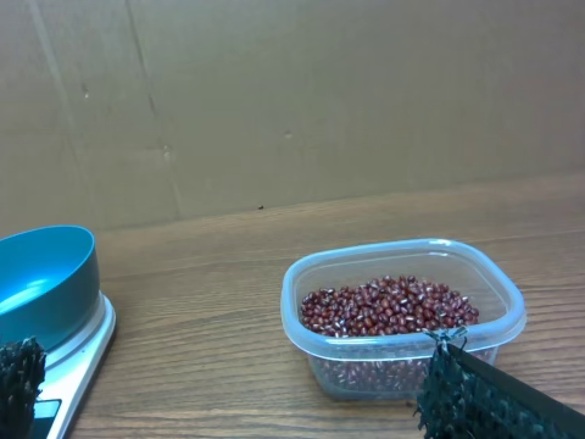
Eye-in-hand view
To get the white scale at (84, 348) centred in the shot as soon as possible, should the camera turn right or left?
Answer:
Left.
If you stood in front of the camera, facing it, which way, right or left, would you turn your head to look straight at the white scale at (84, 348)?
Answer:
Right.
